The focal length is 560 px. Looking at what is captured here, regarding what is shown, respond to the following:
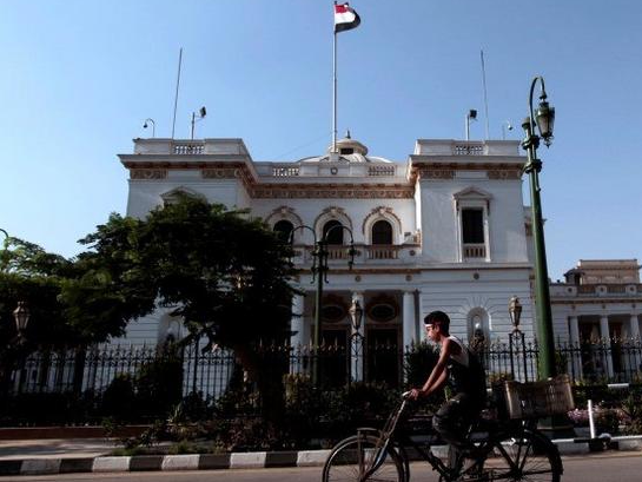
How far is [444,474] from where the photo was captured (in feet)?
15.0

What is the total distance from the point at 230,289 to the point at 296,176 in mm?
17031

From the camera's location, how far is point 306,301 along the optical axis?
25911mm

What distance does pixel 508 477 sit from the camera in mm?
4608

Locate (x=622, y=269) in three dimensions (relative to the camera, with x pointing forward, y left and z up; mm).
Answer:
(47059, -26125, -2441)

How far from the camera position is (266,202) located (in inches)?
1118

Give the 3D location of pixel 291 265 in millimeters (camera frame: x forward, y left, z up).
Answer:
(12791, 658, -561)

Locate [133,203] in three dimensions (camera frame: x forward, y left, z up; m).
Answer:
(25.79, 8.44, 1.71)

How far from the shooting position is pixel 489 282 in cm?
2465

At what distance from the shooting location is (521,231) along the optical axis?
25.3 meters

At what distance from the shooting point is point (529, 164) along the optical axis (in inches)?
387

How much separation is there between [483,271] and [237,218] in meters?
15.7

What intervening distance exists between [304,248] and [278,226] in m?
3.11

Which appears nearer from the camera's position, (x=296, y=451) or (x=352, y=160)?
(x=296, y=451)

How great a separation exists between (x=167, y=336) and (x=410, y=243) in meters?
11.6

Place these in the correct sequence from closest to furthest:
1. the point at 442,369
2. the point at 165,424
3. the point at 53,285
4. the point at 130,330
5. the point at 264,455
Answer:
the point at 442,369, the point at 264,455, the point at 165,424, the point at 53,285, the point at 130,330

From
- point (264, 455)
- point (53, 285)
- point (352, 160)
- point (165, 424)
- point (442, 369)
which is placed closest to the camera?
point (442, 369)

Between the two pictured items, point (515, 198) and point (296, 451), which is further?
point (515, 198)

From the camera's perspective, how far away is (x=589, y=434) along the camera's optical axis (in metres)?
10.0

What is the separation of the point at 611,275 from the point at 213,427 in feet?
148

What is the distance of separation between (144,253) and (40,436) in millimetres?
5888

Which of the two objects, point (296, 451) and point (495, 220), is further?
point (495, 220)

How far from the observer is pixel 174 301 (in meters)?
10.9
